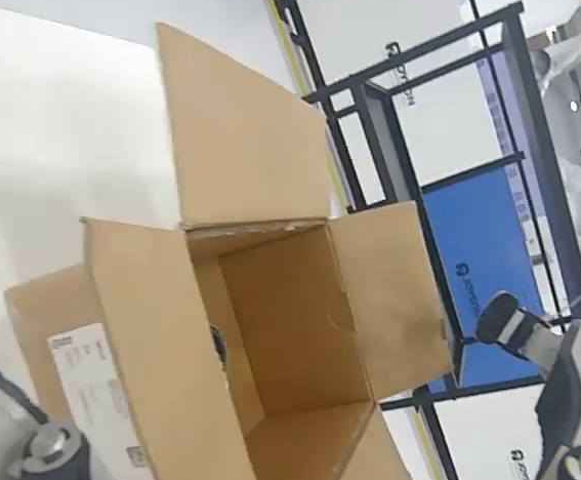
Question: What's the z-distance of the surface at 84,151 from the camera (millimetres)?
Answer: 486 millimetres.

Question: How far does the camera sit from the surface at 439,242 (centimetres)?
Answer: 316.9 centimetres.

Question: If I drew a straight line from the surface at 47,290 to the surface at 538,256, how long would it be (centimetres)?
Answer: 325.7 centimetres.

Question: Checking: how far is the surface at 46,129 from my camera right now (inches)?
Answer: 17.8 inches.

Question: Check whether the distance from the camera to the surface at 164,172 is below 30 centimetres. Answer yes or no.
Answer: No.

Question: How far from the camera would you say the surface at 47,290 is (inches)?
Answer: 13.2 inches.

